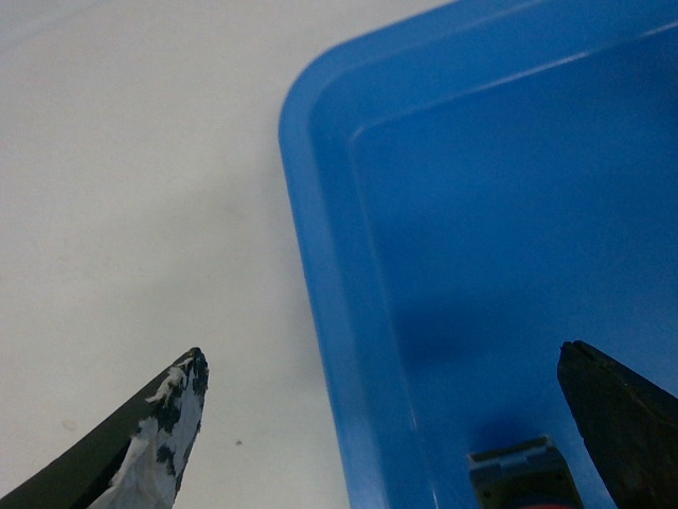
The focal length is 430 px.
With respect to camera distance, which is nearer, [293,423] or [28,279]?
[293,423]

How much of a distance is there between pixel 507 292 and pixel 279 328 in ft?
0.32

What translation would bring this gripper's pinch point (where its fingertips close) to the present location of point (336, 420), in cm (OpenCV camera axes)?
(-1.3, 3.0, 4.5)

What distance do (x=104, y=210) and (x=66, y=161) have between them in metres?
0.04

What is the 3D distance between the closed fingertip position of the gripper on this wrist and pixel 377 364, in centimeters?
6.0

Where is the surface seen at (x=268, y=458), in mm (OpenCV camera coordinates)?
(-33, 81, 180)

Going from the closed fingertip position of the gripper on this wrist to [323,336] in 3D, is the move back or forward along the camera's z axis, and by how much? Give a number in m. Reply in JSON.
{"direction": "forward", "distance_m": 0.051}

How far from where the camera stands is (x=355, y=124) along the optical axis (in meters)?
0.19

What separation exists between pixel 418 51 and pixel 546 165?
0.07m

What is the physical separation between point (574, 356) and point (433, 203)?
0.10 m

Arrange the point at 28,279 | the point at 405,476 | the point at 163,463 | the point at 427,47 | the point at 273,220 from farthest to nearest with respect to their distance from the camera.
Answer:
the point at 28,279 > the point at 273,220 > the point at 427,47 > the point at 405,476 > the point at 163,463

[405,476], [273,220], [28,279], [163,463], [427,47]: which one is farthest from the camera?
[28,279]

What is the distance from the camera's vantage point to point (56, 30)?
268 mm

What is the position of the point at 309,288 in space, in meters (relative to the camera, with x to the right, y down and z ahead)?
(-0.014, 0.008, 0.157)

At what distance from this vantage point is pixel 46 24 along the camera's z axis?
0.890ft

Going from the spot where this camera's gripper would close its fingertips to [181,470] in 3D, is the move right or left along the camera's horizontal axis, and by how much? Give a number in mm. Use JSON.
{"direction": "left", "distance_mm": 43}

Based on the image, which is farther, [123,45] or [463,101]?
[123,45]

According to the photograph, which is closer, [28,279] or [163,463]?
[163,463]

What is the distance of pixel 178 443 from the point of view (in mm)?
85

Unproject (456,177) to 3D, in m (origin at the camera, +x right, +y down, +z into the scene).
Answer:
(0.046, -0.038, 0.183)

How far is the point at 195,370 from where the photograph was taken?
9.2 cm

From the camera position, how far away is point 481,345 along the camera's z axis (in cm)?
16.7

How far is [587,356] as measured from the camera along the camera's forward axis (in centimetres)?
9.5

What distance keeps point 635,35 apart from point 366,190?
0.422 feet

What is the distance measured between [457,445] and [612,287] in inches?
3.32

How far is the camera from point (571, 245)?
0.17m

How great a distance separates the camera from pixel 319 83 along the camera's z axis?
0.577ft
